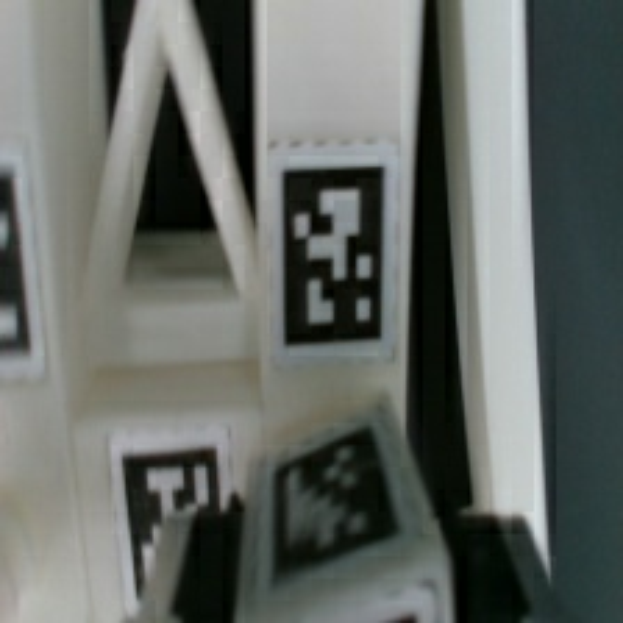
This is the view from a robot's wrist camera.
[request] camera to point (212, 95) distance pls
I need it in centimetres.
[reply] About 9.3 centimetres
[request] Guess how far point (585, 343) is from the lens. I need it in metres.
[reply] About 0.197 metres
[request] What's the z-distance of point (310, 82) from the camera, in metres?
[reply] About 0.082 metres
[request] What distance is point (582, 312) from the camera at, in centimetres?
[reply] About 19.5 centimetres
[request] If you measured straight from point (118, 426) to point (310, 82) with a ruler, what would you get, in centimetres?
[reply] About 5.5 centimetres
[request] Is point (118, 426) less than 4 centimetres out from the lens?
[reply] No
